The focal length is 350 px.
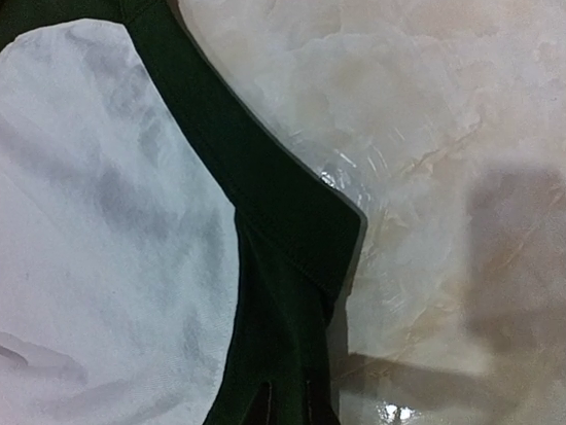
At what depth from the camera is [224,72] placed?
13.1 cm

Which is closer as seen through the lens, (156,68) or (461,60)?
(461,60)

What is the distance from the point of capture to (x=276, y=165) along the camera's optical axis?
0.400ft

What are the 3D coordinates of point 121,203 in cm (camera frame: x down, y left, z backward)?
(-0.4, 7.3, -14.9)

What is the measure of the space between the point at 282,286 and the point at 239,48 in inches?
3.65

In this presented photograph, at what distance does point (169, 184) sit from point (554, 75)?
0.497 ft

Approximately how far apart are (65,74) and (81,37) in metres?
0.024

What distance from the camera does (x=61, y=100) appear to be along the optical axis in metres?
0.169

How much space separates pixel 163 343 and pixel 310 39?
138mm

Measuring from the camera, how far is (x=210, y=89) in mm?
132

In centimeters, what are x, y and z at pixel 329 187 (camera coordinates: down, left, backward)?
(-0.8, -1.6, -11.6)

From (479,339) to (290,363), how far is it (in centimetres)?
6.6

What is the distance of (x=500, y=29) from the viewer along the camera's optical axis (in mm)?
94

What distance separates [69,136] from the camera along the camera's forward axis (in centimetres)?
16.5

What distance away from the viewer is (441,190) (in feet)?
0.338

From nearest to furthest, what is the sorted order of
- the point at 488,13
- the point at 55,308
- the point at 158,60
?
the point at 488,13 < the point at 158,60 < the point at 55,308

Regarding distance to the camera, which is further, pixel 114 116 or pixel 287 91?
pixel 114 116

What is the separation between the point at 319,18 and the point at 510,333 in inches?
5.12

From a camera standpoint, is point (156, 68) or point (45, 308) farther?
point (45, 308)

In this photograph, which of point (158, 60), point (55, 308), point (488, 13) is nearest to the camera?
point (488, 13)

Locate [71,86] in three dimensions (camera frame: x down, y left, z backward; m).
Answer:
(-0.071, 0.119, -0.165)

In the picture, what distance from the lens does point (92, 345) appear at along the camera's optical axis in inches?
6.30

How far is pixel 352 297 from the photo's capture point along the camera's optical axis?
0.371 feet
